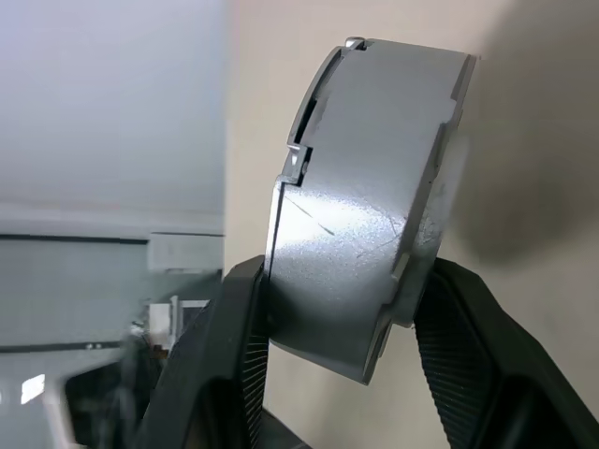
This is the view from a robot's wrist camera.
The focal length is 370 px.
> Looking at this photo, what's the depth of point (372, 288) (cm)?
7.5 centimeters
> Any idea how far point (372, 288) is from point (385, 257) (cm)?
0.7 centimeters
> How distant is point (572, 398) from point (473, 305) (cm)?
2.0 centimeters
